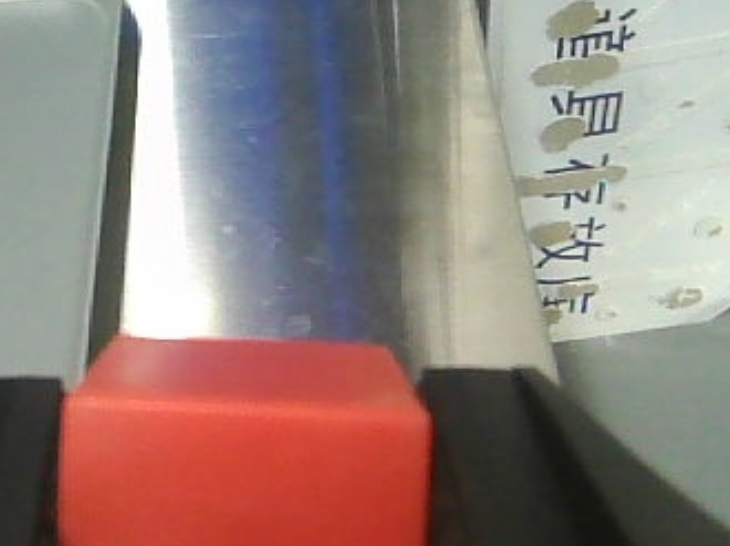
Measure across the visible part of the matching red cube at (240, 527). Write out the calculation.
Real span: about 3.2 cm
Endpoints: (58, 527), (427, 527)
Apparent span = 427 - 58 = 369 px
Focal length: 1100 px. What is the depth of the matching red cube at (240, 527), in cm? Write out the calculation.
Distance = focal length * real span / apparent span = 1100 * 3.2 / 369 = 9.5 cm
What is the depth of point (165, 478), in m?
0.095
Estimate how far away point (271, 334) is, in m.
0.328
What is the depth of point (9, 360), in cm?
32.9
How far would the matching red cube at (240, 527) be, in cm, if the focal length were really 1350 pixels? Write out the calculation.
Distance = focal length * real span / apparent span = 1350 * 3.2 / 369 = 11.7 cm
